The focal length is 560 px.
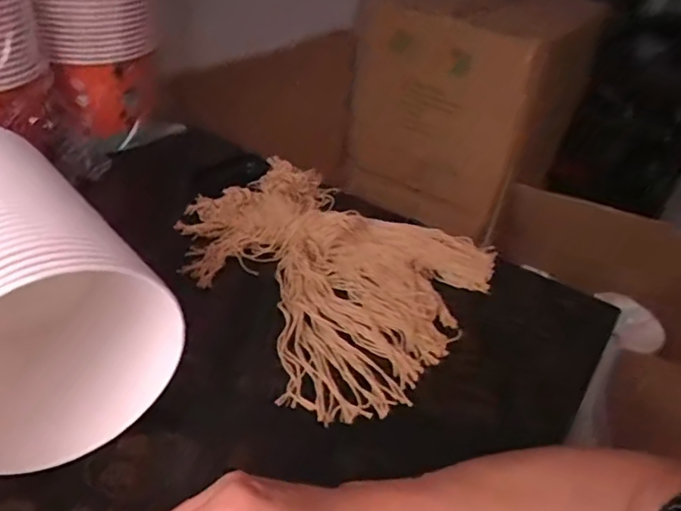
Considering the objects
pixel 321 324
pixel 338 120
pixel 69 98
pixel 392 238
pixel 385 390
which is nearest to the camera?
pixel 385 390

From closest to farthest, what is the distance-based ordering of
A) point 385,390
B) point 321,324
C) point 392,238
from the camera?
point 385,390
point 321,324
point 392,238

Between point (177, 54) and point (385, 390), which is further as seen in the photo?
point (177, 54)

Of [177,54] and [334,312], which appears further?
[177,54]

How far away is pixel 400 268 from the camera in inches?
24.56

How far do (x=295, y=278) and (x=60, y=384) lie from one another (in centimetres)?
23.6

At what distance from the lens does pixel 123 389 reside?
441 millimetres

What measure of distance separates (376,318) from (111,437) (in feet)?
0.856

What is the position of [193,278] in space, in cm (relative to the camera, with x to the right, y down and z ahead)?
(-15.5, 2.4, 58.9)

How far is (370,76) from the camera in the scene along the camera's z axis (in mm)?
1291

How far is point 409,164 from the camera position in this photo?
157.1 centimetres

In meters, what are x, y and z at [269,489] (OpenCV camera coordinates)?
(-0.041, 0.137, 0.327)

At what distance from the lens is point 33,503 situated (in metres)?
0.379

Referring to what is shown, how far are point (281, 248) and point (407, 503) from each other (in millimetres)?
347

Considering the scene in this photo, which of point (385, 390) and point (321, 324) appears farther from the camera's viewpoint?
point (321, 324)

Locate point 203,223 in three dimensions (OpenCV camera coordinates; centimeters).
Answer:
(-16.1, -3.8, 65.6)

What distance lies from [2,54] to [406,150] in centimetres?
109.3

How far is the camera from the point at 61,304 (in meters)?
0.469

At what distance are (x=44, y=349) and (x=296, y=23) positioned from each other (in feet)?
2.695

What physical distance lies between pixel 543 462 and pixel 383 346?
18.5 cm

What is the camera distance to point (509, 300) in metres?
0.618

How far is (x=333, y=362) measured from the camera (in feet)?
1.672

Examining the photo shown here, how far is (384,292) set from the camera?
591 mm
